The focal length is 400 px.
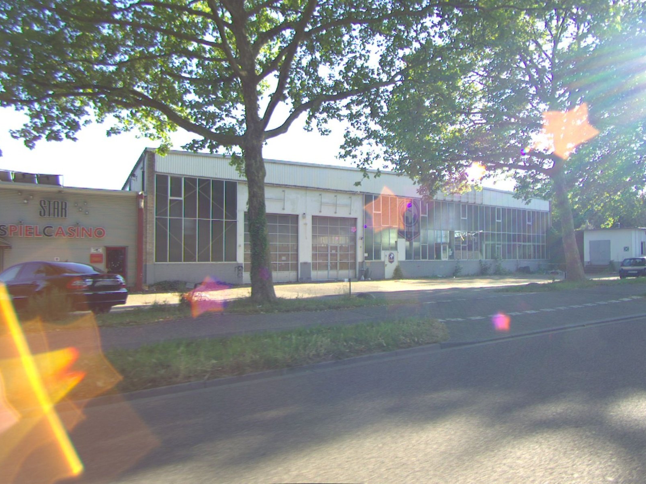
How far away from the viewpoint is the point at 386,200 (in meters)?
31.6

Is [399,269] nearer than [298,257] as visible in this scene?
No

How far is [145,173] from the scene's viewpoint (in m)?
22.2

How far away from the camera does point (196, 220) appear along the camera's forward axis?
78.0ft

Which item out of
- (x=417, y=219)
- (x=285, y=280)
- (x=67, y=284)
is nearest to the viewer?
(x=67, y=284)

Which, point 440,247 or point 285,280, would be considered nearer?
point 285,280

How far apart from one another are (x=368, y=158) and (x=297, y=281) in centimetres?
1225

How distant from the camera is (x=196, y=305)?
32.9ft

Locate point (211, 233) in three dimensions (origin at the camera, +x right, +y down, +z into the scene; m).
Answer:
(-6.86, -0.50, 24.28)

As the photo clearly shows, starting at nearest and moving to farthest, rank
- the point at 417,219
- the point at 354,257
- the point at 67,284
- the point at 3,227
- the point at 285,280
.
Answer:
the point at 67,284 → the point at 3,227 → the point at 285,280 → the point at 354,257 → the point at 417,219

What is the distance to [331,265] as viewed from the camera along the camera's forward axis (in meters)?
29.2

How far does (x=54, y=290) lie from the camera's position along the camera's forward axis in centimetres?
865

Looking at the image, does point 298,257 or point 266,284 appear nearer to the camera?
point 266,284

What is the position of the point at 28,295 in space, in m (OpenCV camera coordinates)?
(-6.29, 1.10, 8.39)

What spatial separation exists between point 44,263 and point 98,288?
13.1m

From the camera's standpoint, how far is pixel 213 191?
2778 cm

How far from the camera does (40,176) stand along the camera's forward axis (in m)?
20.4

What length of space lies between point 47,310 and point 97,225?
13771mm

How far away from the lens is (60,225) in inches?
791

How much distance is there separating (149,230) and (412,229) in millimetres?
20209

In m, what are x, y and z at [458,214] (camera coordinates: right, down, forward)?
(12.22, -2.37, 36.02)

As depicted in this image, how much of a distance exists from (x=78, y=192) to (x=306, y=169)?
45.5 ft

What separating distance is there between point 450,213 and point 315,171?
46.8ft
